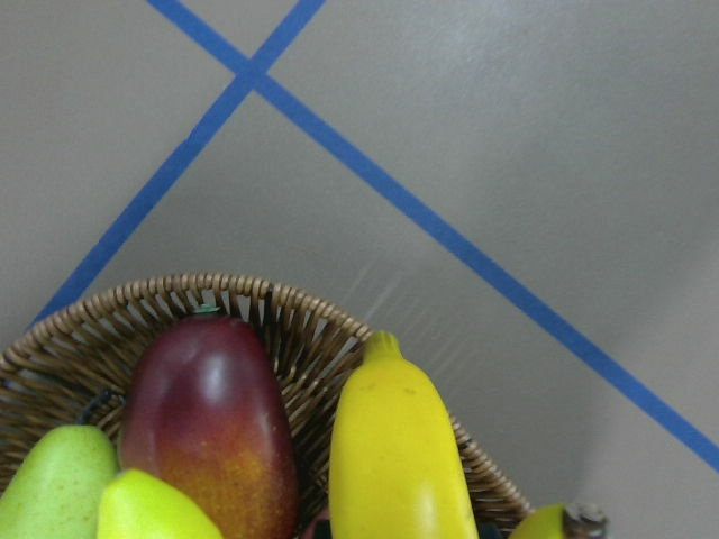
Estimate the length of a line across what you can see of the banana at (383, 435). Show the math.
True span ≈ 3.4 cm
Edge pixels: (331, 435), (453, 435)
Span in the image = 453 - 331 = 122 px
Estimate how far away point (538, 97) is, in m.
0.268
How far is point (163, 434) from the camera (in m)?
0.197
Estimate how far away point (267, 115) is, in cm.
26.2
